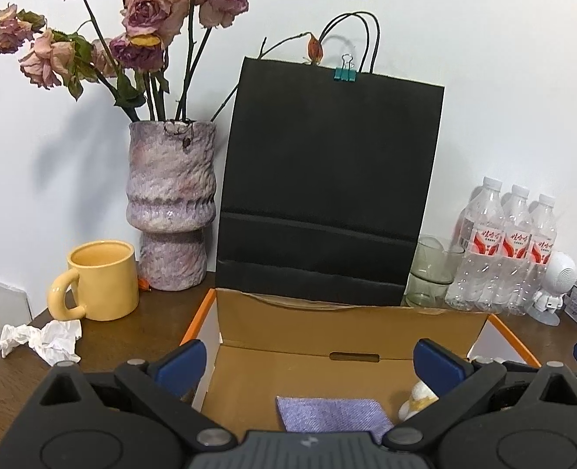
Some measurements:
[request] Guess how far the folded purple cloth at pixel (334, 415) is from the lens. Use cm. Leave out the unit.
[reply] 25.1
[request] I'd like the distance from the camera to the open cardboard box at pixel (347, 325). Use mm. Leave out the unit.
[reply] 339
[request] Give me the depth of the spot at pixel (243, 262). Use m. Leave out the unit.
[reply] 0.426
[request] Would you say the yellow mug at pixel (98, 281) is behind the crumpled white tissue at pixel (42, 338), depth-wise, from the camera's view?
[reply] yes
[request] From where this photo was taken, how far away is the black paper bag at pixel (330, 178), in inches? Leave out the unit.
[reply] 15.4
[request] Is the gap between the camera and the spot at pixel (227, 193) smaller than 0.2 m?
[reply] no
